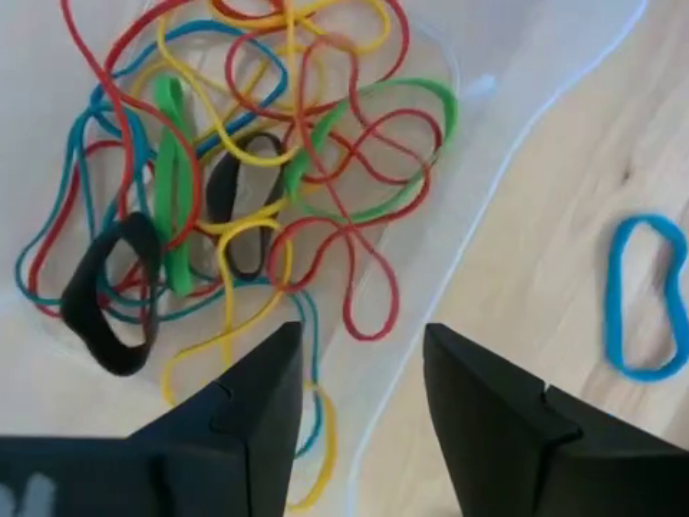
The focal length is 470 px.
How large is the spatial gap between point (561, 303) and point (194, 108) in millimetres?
169

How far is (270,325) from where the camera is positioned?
185 mm

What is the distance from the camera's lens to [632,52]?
0.193 m

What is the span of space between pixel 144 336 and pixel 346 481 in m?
0.107

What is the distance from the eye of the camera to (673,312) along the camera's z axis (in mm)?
210

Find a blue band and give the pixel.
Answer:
(648, 293)

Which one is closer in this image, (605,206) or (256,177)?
(256,177)

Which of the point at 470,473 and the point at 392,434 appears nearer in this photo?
the point at 470,473

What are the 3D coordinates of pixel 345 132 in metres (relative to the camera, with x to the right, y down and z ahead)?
(0.000, -0.047, 0.177)

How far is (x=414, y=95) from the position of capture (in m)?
0.181

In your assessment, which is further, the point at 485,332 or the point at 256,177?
the point at 485,332

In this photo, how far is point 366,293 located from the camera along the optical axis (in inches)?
7.48

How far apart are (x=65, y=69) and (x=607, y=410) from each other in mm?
263

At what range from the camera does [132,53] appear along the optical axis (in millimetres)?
164

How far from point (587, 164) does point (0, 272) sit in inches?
9.34

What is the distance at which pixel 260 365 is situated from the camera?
3.13 inches

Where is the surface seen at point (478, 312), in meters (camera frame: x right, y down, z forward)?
(0.056, 0.023, 0.199)

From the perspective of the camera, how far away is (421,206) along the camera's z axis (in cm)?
18.8
